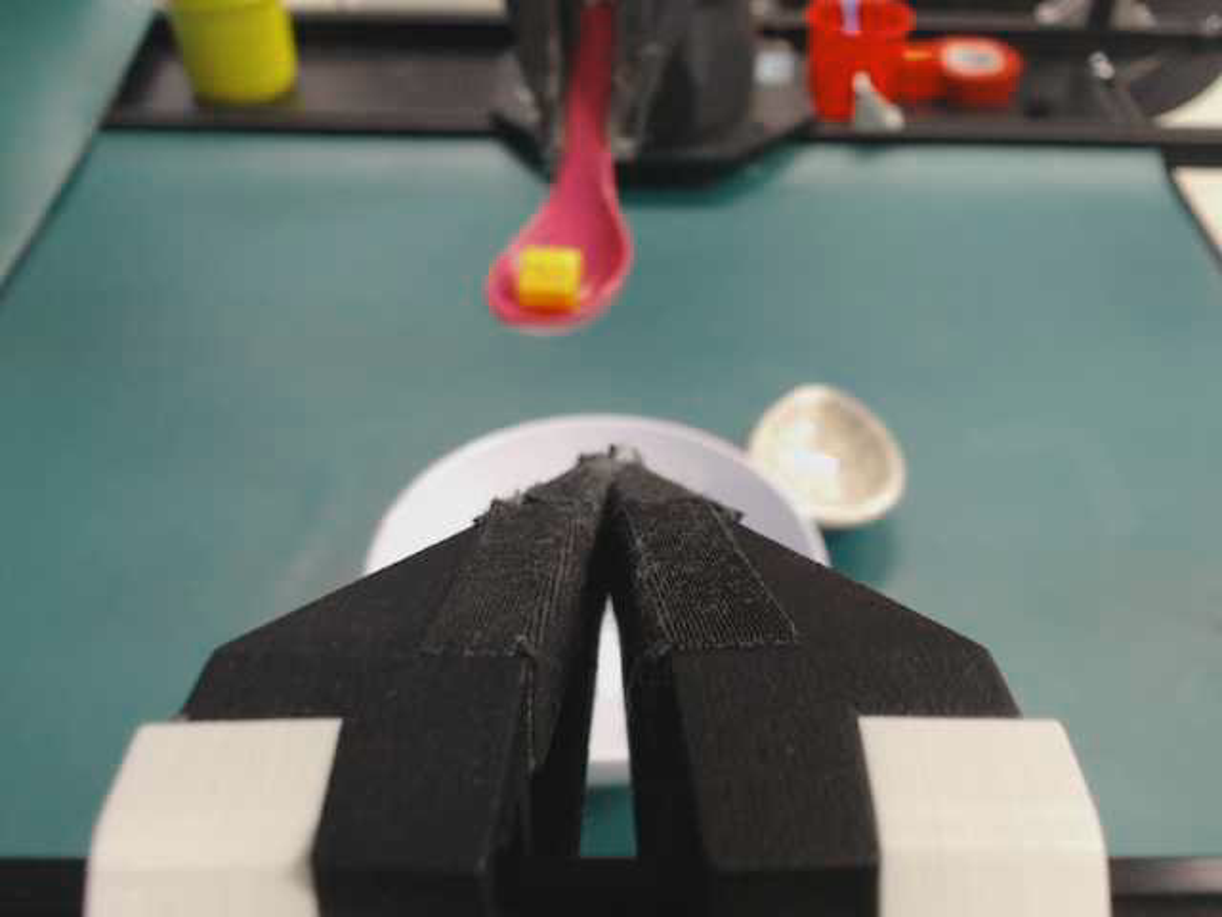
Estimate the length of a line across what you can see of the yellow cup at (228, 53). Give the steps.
Actual span ≈ 7.5 cm
Opposite edges: (182, 53), (296, 53)
Span in pixels = 296 - 182 = 114 px
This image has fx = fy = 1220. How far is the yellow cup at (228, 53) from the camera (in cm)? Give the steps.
Distance = focal length · actual span / span in pixels = 1220 · 7.5 / 114 = 80.3 cm
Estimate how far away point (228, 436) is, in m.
0.549
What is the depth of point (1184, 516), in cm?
50.7
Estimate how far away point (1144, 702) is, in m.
0.435
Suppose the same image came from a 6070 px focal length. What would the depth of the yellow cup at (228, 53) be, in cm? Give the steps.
Distance = focal length · actual span / span in pixels = 6070 · 7.5 / 114 = 399.3 cm
